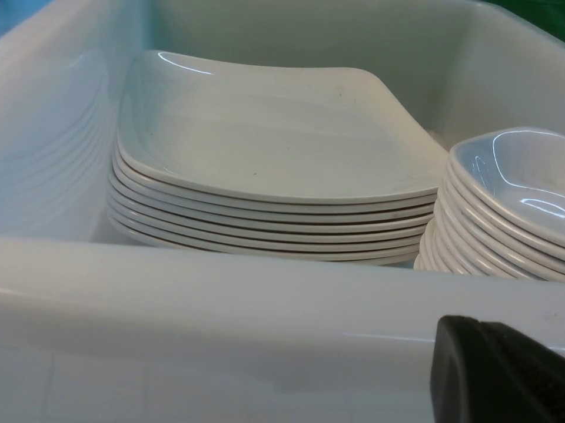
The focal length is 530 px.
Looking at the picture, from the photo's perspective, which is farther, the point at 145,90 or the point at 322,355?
the point at 145,90

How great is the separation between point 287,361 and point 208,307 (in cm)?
2.3

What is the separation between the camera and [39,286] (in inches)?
5.00

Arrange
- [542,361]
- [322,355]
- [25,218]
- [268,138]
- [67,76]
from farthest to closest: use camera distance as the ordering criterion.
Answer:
[268,138], [67,76], [25,218], [322,355], [542,361]

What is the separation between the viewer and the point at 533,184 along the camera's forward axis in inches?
11.63

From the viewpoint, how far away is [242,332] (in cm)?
12.3

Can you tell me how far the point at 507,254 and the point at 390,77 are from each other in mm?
360

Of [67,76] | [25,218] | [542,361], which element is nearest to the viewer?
[542,361]

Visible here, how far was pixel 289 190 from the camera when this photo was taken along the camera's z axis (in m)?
0.33

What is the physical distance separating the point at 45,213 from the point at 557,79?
1.217 ft

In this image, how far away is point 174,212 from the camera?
30.6cm

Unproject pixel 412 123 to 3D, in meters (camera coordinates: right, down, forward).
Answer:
(0.103, -0.070, 0.423)

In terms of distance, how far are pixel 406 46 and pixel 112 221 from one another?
1.208ft

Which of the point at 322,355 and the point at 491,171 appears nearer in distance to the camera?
the point at 322,355

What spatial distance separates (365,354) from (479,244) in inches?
5.92

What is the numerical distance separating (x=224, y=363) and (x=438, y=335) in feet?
0.17

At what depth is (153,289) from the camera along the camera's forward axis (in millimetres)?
130

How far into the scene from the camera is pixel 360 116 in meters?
0.45

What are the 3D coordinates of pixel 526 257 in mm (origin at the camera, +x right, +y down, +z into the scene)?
(109, 20, 240)

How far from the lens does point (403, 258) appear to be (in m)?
0.31

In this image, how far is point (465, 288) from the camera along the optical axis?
0.465 ft

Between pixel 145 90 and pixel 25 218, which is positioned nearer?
pixel 25 218

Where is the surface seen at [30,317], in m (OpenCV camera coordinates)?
(-0.058, 0.025, 0.123)
